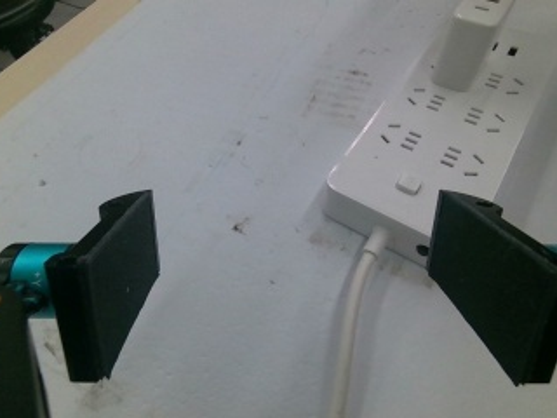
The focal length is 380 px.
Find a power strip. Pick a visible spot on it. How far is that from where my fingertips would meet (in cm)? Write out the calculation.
Where the fingertips would meet: pixel (291, 234), depth ≈ 11.4 cm
Power strip: pixel (439, 140), depth ≈ 23.7 cm
Forward = object depth - fingertip depth = 23.7 - 11.4 = 12.3 cm
Right of the fingertips ≈ 10.4 cm
Down from the fingertips ≈ -5.1 cm
Distance = √(forward² + right² + down²) = √(12.3² + 10.4² + (-5.1)²) = 16.9 cm
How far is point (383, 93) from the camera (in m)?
0.308
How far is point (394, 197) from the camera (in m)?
0.215
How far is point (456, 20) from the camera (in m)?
0.233
